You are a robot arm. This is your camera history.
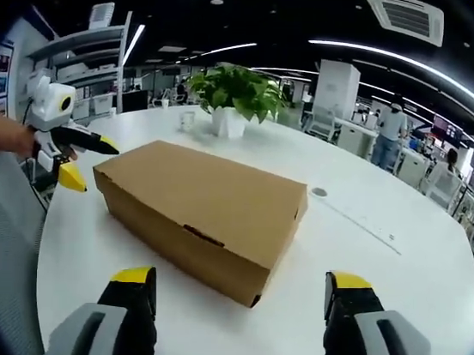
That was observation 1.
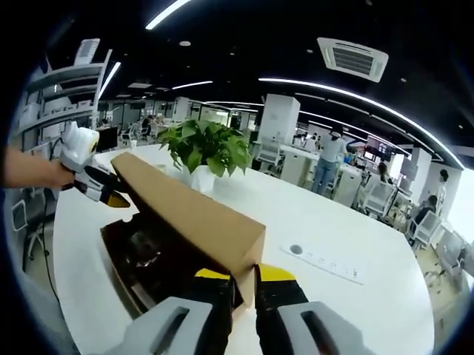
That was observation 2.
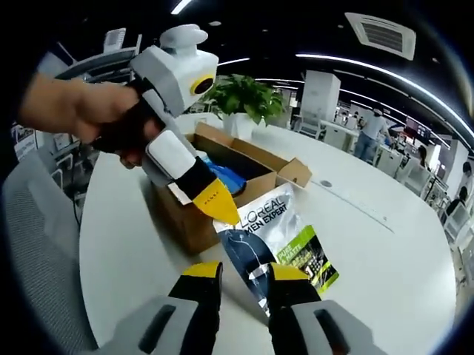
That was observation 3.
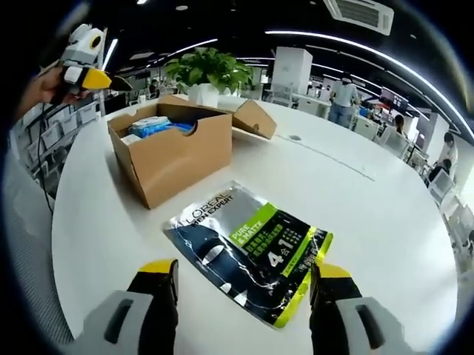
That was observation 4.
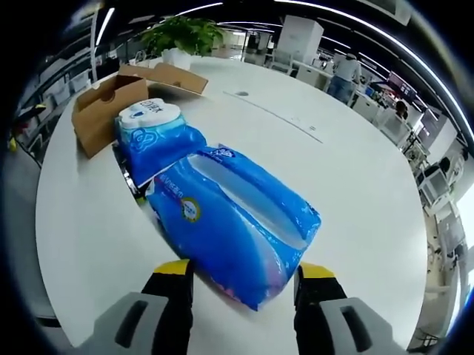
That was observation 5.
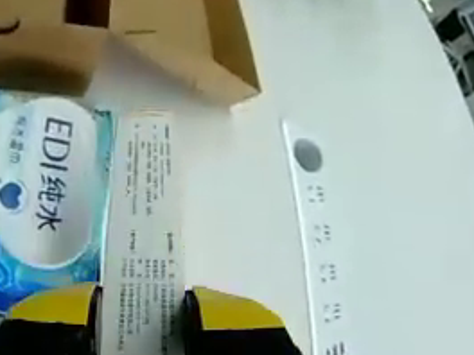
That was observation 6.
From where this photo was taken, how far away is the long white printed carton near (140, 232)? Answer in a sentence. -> Relative to the camera, the long white printed carton near (140, 232) sits at a depth of 0.128 metres.
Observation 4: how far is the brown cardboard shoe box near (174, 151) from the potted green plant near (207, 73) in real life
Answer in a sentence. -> In the real scene, the potted green plant near (207, 73) and the brown cardboard shoe box near (174, 151) are separated by 0.515 metres, point to point.
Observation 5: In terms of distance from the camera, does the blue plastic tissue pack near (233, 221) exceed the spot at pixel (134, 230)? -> nope
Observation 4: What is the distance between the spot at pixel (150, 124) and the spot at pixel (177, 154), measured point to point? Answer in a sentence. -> The real-world distance between the spot at pixel (150, 124) and the spot at pixel (177, 154) is approximately 0.173 metres.
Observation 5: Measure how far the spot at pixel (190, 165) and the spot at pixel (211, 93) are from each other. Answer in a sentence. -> The distance of the spot at pixel (190, 165) from the spot at pixel (211, 93) is about 0.333 metres.
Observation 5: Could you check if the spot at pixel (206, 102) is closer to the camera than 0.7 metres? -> yep
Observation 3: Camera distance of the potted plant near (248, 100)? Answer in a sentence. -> In camera coordinates, the potted plant near (248, 100) has a depth of 0.566 metres.
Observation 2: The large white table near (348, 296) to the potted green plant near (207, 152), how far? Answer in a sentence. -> From the large white table near (348, 296) to the potted green plant near (207, 152) it is 0.640 metres.
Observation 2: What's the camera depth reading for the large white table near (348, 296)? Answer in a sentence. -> Relative to the camera, the large white table near (348, 296) sits at a depth of 0.263 metres.
